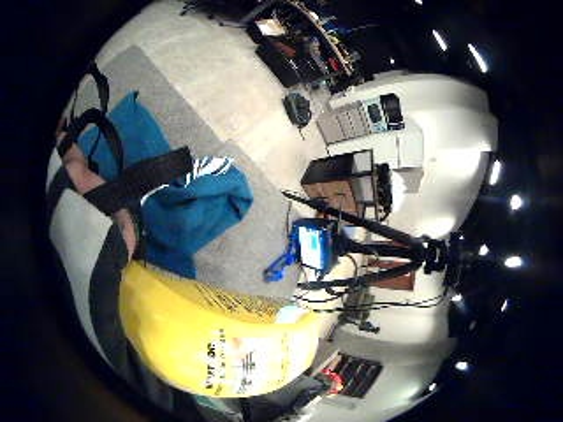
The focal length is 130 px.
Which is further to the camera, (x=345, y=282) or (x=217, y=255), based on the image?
(x=345, y=282)

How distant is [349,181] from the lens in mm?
1017

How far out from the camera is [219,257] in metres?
0.204

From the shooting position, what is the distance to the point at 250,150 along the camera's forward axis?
901 millimetres

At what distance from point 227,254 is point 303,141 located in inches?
56.71

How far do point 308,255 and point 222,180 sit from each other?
0.935ft

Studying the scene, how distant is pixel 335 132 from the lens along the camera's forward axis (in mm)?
1603

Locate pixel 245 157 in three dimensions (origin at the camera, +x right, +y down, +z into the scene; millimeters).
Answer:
(-80, -91, 249)

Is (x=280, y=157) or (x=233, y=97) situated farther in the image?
(x=280, y=157)

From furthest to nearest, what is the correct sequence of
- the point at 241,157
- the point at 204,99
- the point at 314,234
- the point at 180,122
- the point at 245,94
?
1. the point at 245,94
2. the point at 204,99
3. the point at 314,234
4. the point at 241,157
5. the point at 180,122

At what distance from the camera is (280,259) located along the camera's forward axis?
31.0 centimetres

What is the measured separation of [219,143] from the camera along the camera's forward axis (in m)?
0.209

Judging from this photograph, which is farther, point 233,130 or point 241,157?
point 233,130

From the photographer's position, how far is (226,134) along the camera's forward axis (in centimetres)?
75.0

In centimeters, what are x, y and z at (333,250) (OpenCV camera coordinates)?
(11.5, 11.5, 30.1)

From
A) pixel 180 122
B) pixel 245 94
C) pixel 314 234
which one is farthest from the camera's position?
pixel 245 94

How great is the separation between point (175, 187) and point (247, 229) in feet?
0.563

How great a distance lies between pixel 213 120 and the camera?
2.238 ft

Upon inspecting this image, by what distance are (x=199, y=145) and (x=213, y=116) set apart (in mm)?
743

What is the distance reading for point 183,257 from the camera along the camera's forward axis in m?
0.115

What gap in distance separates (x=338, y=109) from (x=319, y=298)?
293.5 centimetres

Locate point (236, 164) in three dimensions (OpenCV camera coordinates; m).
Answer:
(-0.092, -0.073, 0.235)

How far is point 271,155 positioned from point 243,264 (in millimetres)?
957
